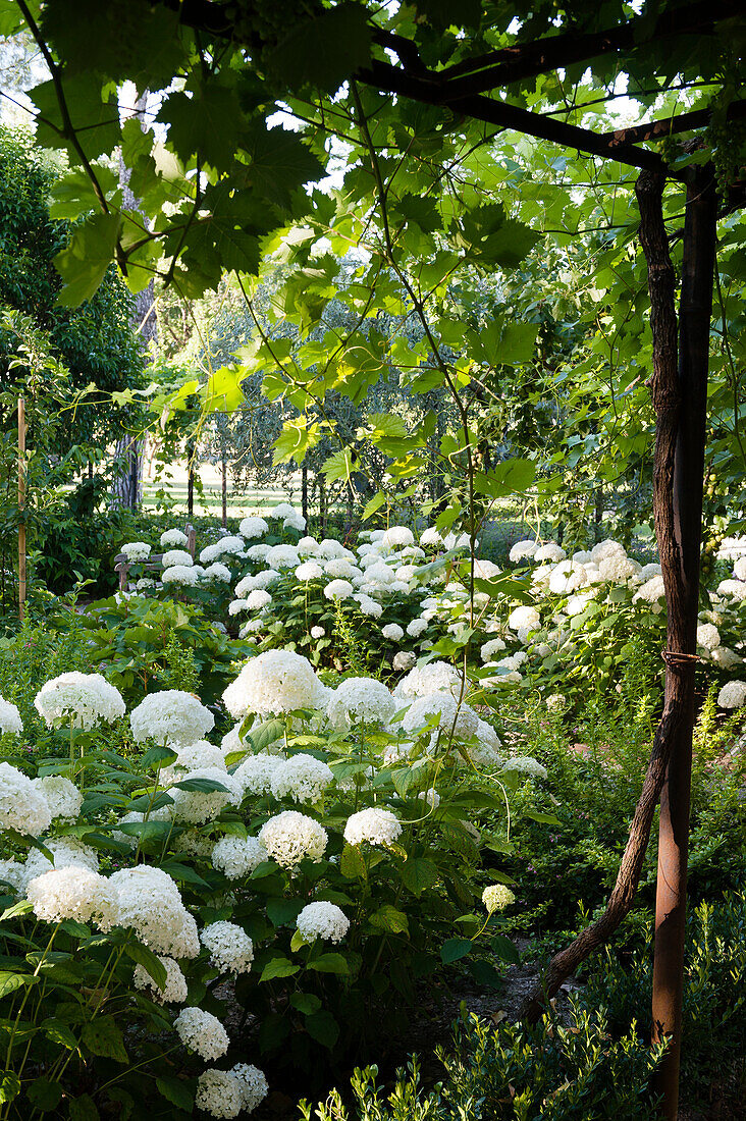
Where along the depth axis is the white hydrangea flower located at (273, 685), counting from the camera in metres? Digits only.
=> 2.79
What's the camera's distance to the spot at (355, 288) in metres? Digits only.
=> 2.34
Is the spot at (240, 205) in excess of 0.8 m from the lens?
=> Yes.
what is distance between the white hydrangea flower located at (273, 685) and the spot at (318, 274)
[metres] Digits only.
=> 1.04
